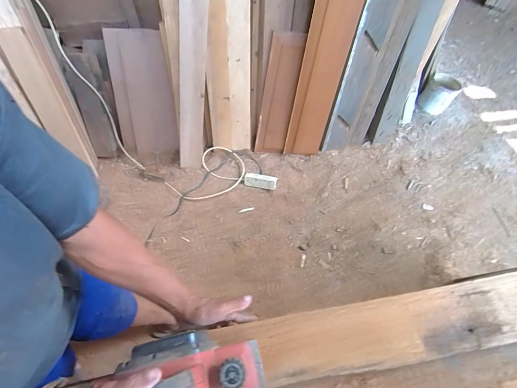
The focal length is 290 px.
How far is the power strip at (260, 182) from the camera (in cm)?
145.4
